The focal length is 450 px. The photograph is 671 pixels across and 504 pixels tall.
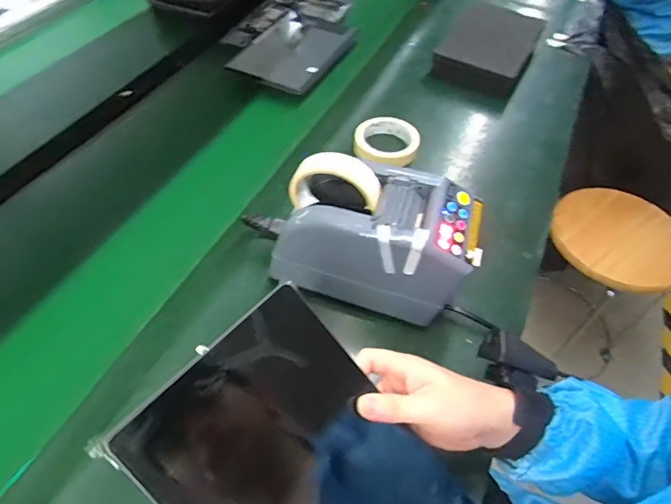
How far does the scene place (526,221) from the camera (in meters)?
0.63

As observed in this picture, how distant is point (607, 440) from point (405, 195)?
280mm

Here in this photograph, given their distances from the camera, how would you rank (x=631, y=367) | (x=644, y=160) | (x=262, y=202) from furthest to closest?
(x=631, y=367), (x=644, y=160), (x=262, y=202)

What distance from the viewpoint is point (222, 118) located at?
0.84 metres

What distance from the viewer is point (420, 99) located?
84.6 cm

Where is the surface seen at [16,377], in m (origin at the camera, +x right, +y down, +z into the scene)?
(-0.374, 0.147, 0.524)

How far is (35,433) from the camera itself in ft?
1.68

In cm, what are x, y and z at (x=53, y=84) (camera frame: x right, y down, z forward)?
(-59.6, -35.3, 94.2)

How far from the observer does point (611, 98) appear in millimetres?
963

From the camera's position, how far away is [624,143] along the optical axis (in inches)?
39.13

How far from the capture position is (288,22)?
2.877ft

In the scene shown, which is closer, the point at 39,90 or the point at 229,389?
the point at 229,389

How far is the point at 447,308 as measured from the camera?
1.746 feet

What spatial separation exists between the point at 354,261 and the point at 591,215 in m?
0.80

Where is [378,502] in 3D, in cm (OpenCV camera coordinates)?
(4.9, 28.1, 50.2)

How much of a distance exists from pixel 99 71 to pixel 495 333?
3.182 feet

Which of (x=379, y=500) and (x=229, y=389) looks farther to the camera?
(x=229, y=389)

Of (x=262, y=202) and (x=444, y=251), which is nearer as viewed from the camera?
(x=444, y=251)

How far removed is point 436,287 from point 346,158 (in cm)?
15.9

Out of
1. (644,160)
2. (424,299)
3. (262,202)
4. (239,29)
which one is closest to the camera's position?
(424,299)

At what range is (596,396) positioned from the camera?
1.269ft

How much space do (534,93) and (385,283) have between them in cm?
55.2

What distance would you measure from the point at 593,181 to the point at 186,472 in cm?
109.5
